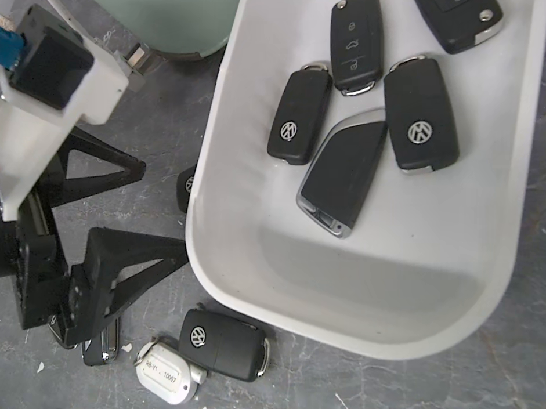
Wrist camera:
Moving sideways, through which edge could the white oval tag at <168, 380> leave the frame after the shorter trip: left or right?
left

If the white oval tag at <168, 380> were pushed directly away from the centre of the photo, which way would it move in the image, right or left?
left

